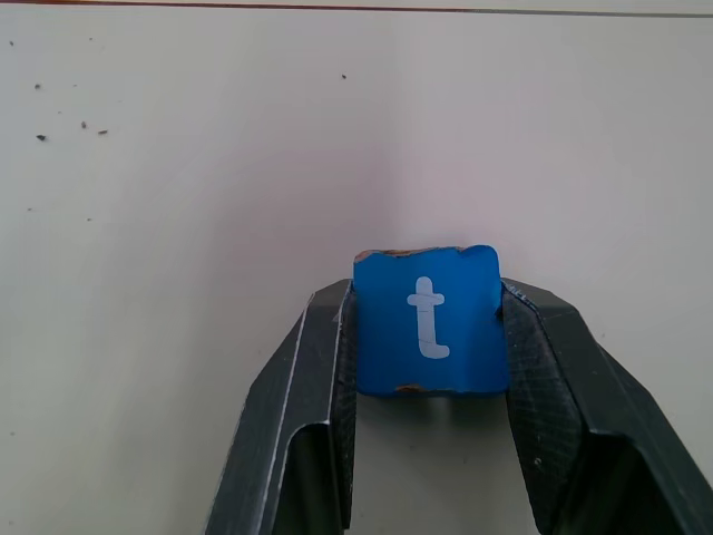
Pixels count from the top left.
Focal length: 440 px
Input: Check the photo: how much farther is the spot at pixel (x=374, y=98) than the spot at pixel (x=89, y=402)?
Output: 0.033 metres
Input: I'm wondering how far the spot at pixel (x=559, y=354) is from the spot at pixel (x=266, y=162).
Output: 0.091 metres
Input: Determine whether the spot at pixel (x=353, y=195) is located at a distance greater than 0.2 metres from the camera. Reply YES or NO.
Output: NO
Input: Check whether the spot at pixel (x=338, y=112) lies at a greater depth than the spot at pixel (x=138, y=459). Reply YES or NO.
Output: YES
Input: What distance separates the spot at pixel (x=559, y=354) from the camera?
Output: 0.067 metres
Input: What's the as-the-crow-flies distance from the spot at pixel (x=338, y=112) to the spot at pixel (x=353, y=195)?
Output: 0.029 metres
